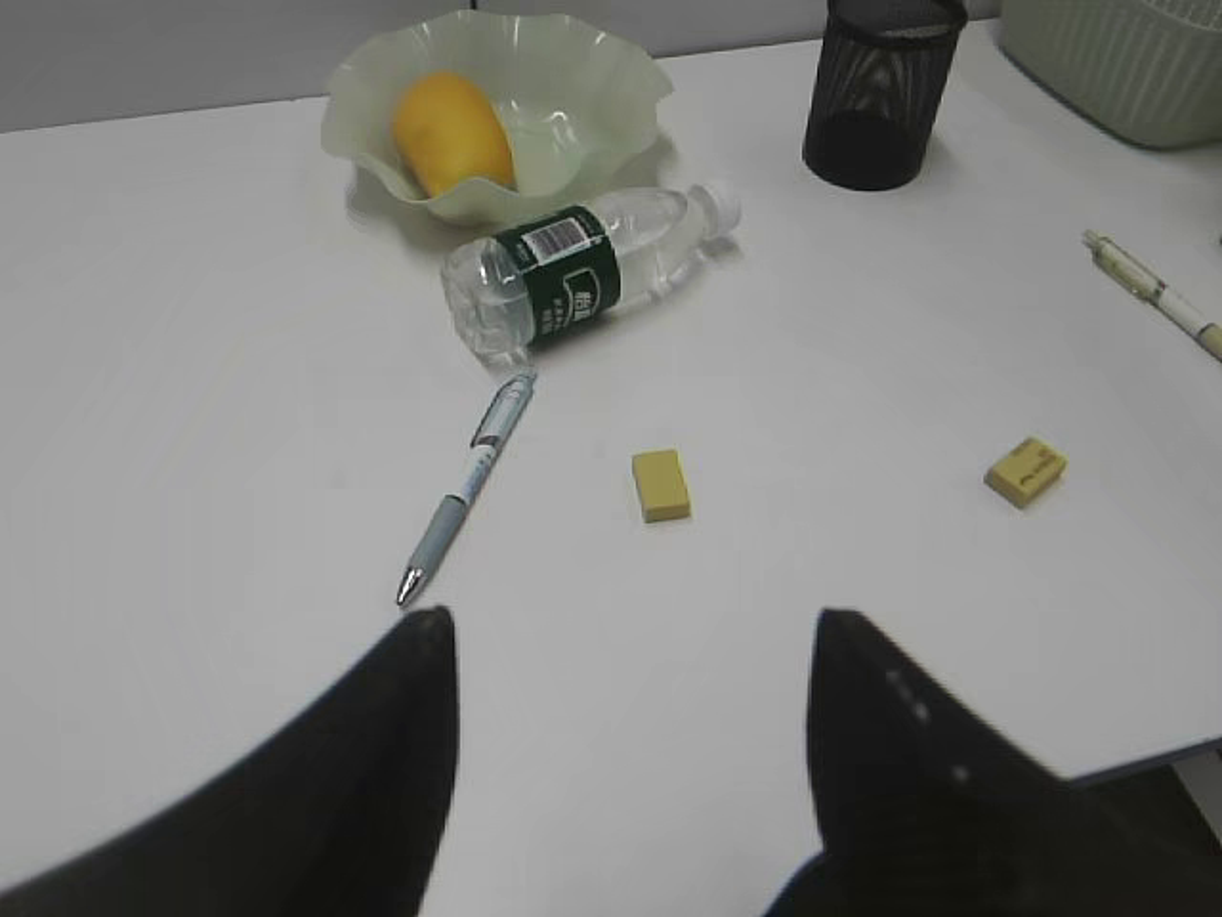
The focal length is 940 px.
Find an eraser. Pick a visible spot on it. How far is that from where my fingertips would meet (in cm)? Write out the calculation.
Where the fingertips would meet: pixel (628, 673), depth ≈ 12.0 cm
Eraser: pixel (1020, 476), depth ≈ 43.3 cm
Forward = object depth − fingertip depth = 43.3 − 12.0 = 31.3 cm
Right of the fingertips ≈ 18.5 cm
Down from the fingertips ≈ -0.8 cm
Straight-line distance = √(forward² + right² + down²) = √(31.3² + 18.5² + (-0.8)²) = 36.4 cm
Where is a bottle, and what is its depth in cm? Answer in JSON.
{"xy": [545, 276], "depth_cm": 46.8}
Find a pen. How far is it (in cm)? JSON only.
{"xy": [510, 400], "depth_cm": 47.1}
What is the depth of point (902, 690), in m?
0.094
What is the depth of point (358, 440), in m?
0.458
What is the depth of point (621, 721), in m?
0.364
